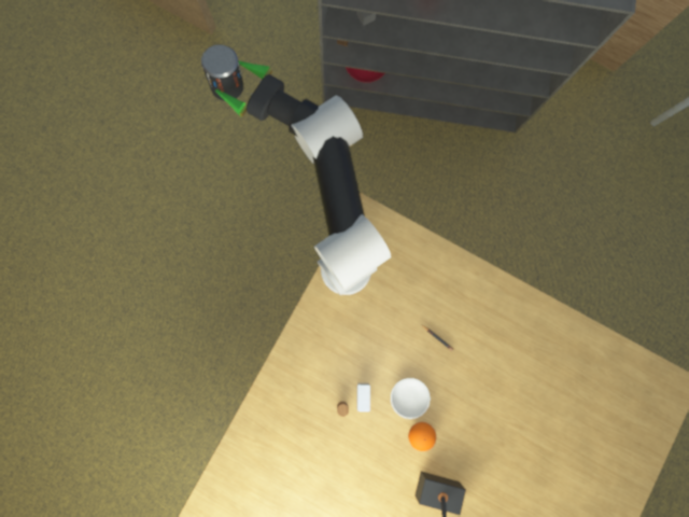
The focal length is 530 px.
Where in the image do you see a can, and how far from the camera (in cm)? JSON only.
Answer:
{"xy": [223, 71], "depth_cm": 108.0}

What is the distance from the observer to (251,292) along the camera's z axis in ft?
7.250

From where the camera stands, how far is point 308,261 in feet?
7.318

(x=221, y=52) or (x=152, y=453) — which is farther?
(x=152, y=453)

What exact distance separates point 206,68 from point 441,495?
113.6 cm

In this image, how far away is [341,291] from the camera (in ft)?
4.351

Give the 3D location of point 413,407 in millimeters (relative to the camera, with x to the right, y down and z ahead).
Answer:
(186, 399, 1429)

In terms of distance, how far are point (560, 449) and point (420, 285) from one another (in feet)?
1.879

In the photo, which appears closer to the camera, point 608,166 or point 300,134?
point 300,134

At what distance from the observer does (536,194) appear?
228.8 cm

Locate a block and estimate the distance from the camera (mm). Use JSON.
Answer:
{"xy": [363, 396], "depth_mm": 1385}

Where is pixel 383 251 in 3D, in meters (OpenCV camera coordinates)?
(0.076, -0.013, 1.027)

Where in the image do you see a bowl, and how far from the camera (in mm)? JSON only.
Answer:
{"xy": [410, 399], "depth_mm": 1432}

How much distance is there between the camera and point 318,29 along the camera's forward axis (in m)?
2.351

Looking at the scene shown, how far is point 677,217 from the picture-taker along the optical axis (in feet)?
7.518

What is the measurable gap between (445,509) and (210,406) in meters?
1.167

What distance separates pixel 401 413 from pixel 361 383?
5.13 inches

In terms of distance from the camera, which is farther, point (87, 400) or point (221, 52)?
point (87, 400)

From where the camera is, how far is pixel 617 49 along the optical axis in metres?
2.223

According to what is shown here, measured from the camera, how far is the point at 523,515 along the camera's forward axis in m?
1.408
